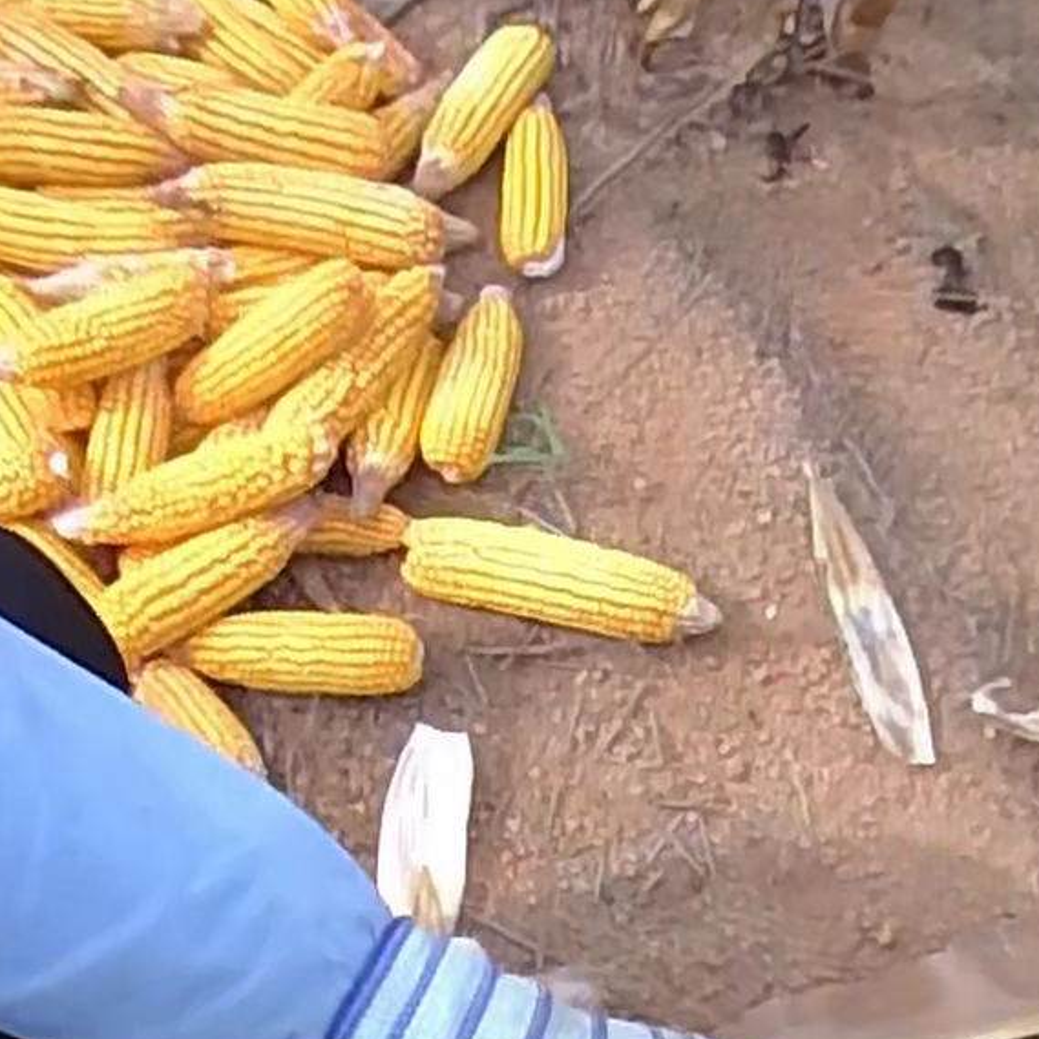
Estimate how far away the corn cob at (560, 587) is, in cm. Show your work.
Opposite edges: (404, 547), (721, 615)
Actual size ≈ 21.1 cm
Apparent size = √((721 - 404)² + (615 - 547)²) = 324 px
Focal length ≈ 1350 px
Depth = focal length × actual size / apparent size = 1350 × 21.1 / 324 = 87.9 cm
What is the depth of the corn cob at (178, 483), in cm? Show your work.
Opposite edges: (65, 537), (339, 438)
Actual size ≈ 18.2 cm
Apparent size = √((339 - 65)² + (537 - 438)²) = 291 px
Depth = focal length × actual size / apparent size = 1350 × 18.2 / 291 = 84.4 cm
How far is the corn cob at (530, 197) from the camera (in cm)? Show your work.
Opposite edges: (541, 93), (531, 279)
Actual size ≈ 13.6 cm
Apparent size = √((541 - 531)² + (279 - 93)²) = 186 px
Depth = focal length × actual size / apparent size = 1350 × 13.6 / 186 = 98.7 cm
